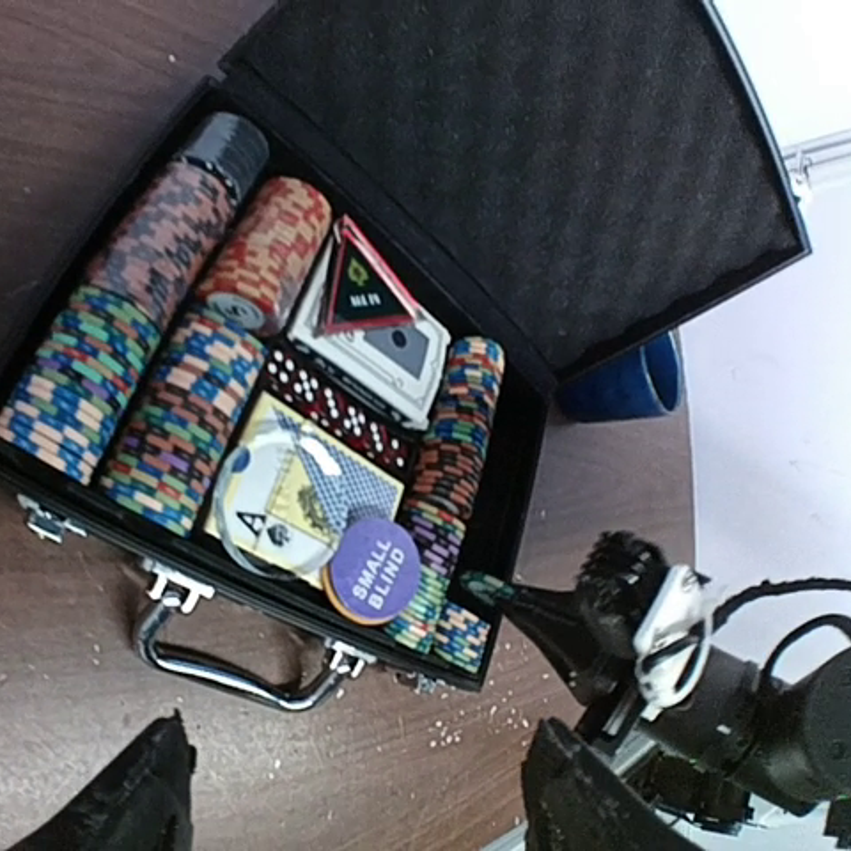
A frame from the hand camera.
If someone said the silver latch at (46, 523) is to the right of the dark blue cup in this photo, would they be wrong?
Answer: Yes
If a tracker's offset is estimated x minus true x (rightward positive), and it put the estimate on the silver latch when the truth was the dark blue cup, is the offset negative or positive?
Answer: Negative
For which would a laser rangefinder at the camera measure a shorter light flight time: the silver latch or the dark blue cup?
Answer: The silver latch
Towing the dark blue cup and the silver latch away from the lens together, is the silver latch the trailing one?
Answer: Yes
